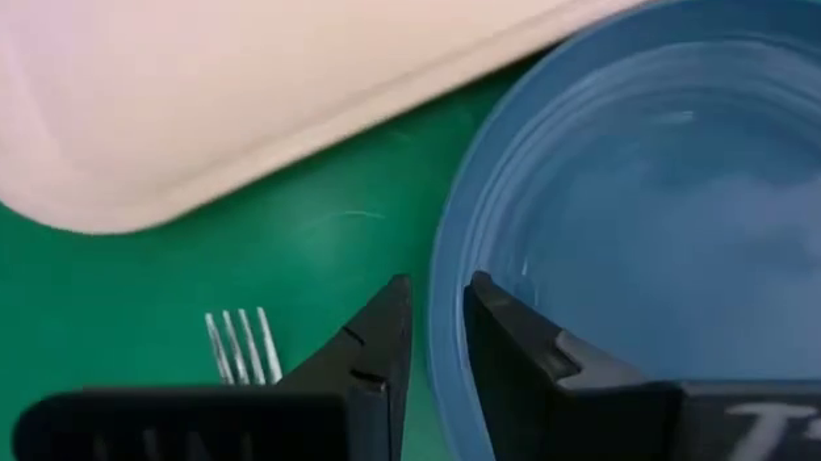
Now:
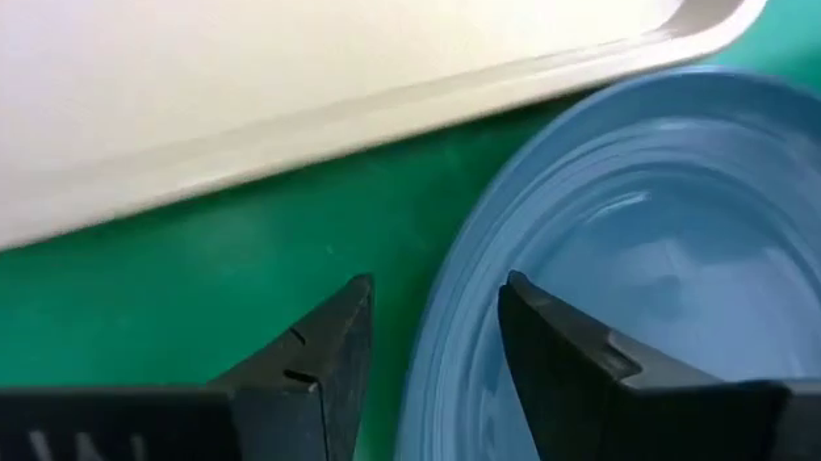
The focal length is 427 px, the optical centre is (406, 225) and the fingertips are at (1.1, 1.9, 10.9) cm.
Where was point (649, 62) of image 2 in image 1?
[621, 5]
